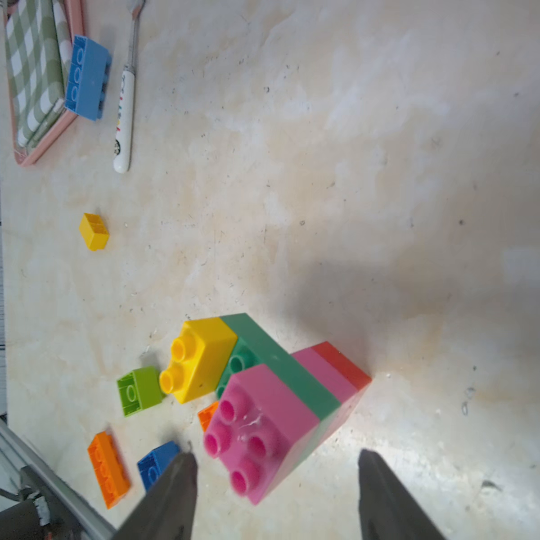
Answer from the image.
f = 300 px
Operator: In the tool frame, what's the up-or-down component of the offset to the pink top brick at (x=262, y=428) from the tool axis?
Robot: Move 6 mm up.
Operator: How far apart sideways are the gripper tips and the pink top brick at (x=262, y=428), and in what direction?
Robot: My estimate is 6 mm to the left.
